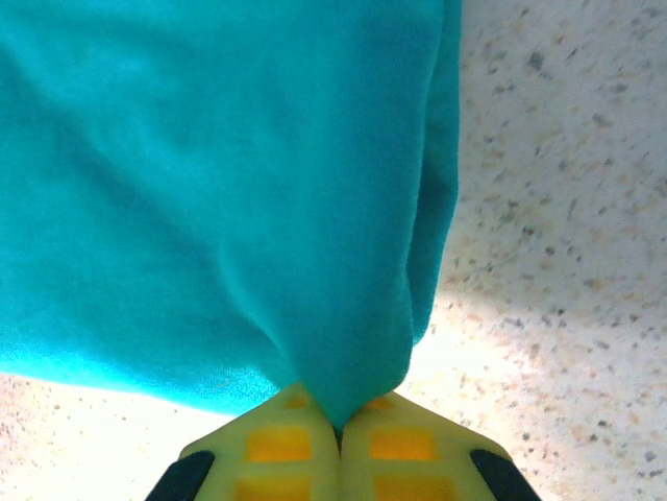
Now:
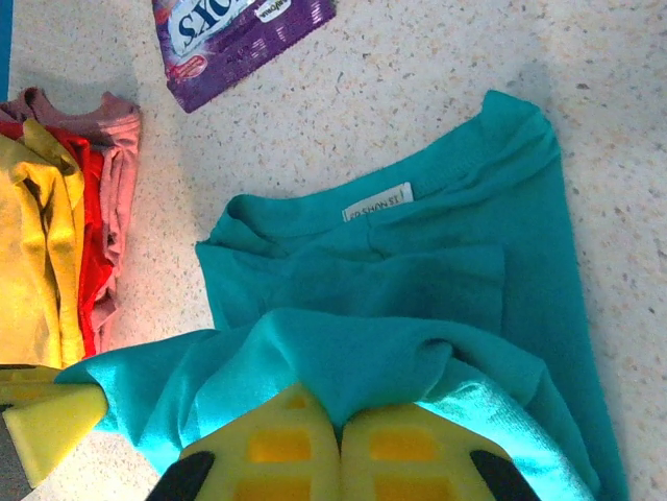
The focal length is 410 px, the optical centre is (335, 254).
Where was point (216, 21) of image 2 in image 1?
out of view
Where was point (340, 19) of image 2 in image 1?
out of view
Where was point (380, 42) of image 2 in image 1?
out of view
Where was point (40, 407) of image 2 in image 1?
out of view
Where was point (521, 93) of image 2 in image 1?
out of view
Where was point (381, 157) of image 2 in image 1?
out of view
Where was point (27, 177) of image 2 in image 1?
out of view
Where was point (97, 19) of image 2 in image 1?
out of view
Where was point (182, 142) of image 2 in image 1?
out of view
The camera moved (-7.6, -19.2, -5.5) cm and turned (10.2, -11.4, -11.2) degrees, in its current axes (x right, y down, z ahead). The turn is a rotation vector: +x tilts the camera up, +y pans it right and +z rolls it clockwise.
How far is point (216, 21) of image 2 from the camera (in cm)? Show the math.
Match in image 1: out of view, so can't triangulate
Estimated depth ≈ 26.0 cm
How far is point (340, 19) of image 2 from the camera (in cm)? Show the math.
Match in image 1: out of view, so can't triangulate
Estimated depth ≈ 23.3 cm
